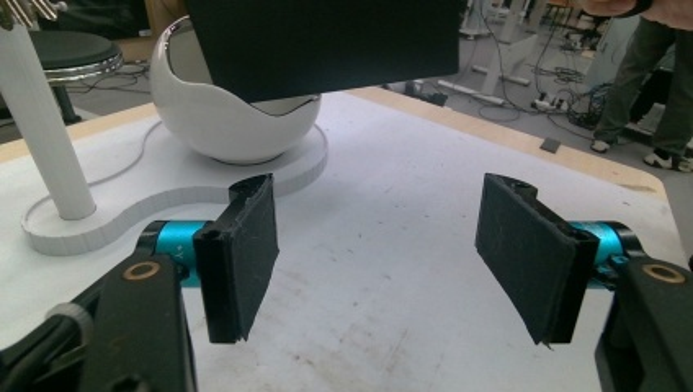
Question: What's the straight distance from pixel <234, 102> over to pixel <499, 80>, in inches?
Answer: about 113.8 inches

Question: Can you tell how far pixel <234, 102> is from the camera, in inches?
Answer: about 9.5 inches

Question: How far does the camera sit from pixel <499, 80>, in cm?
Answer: about 271.5 centimetres

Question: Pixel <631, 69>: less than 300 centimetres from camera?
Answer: yes

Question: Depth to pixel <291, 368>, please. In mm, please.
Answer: about 178 millimetres

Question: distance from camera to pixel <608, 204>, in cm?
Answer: about 34.2 centimetres

